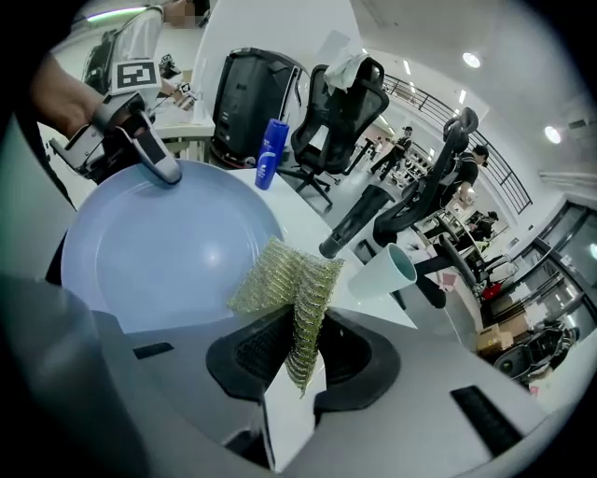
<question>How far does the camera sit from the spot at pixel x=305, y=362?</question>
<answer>Approx. 8.7 cm</answer>
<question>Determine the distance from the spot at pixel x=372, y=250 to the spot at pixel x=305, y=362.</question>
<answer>Approx. 113.7 cm</answer>
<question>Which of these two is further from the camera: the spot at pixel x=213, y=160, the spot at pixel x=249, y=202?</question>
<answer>The spot at pixel x=213, y=160</answer>
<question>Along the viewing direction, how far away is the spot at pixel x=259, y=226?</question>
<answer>Approx. 19.7 cm</answer>
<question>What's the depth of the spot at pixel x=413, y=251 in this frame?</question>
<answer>Approx. 50.6 cm</answer>
